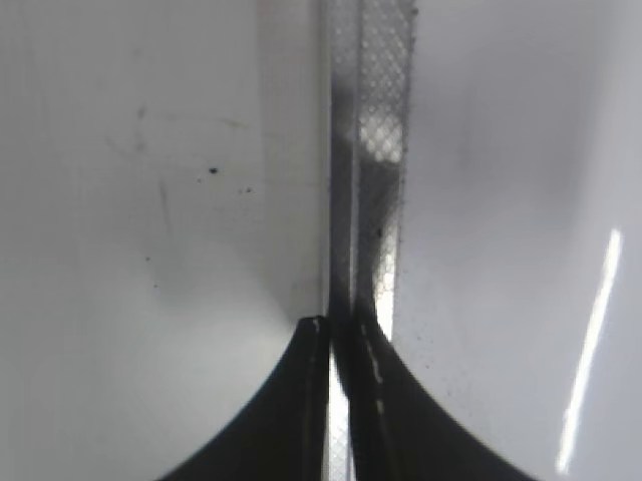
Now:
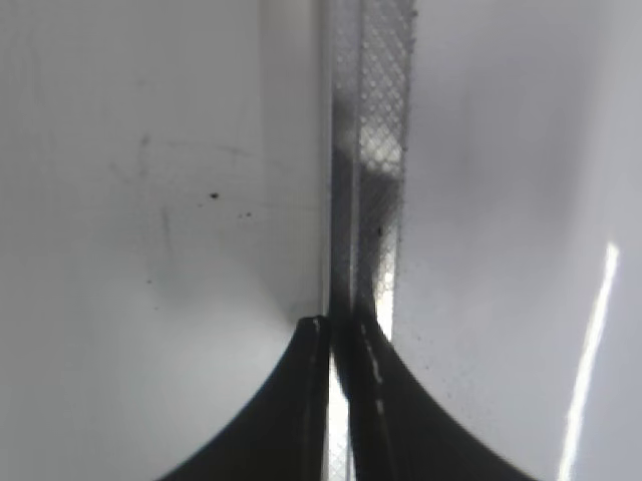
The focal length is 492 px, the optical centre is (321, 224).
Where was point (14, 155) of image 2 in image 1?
[3, 138]
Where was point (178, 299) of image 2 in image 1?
[174, 286]
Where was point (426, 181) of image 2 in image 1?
[429, 165]
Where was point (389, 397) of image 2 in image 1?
on the gripper
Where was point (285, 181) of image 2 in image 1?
[283, 166]
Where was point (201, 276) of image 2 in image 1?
[197, 262]
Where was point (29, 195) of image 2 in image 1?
[19, 180]
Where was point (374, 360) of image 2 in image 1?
on the gripper
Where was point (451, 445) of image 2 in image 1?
on the gripper
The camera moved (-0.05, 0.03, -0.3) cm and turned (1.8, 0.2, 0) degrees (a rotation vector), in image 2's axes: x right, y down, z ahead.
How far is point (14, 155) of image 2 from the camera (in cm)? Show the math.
Match in image 1: (3, 138)
Lens distortion: small
Corrected for the turn = (3, 138) rotated by (-1.8, -0.2, 0) degrees = (2, 154)
Parallax in x = 2 - 14 = -12 px
Pixels from centre = 2 - 321 = -319 px
Depth = (focal length · move right - pixels from centre · move ahead) / parallax = (492 · (-0.05) - (-319) · (-0.3)) / (-12) = (-24.6 - 95.7) / (-12) = -120.3 / (-12) = 10.0 cm
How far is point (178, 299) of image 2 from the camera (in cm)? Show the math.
Match in image 1: (174, 286)
Lens distortion: small
Corrected for the turn = (174, 286) rotated by (-1.8, -0.2, 0) degrees = (171, 302)
Parallax in x = 171 - 178 = -7 px, too small to triangulate
Depth by eye ≈ 11.4 cm
